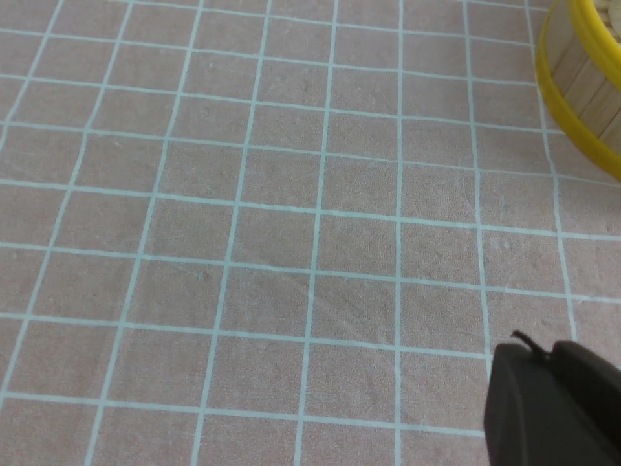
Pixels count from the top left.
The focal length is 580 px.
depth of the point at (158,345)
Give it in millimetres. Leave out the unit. 296
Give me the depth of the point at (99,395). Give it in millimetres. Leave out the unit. 282
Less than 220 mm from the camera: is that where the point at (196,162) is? No
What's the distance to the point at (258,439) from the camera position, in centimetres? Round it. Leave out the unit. 28
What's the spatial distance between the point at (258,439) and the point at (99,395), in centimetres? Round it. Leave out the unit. 8
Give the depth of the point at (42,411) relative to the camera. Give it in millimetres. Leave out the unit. 277
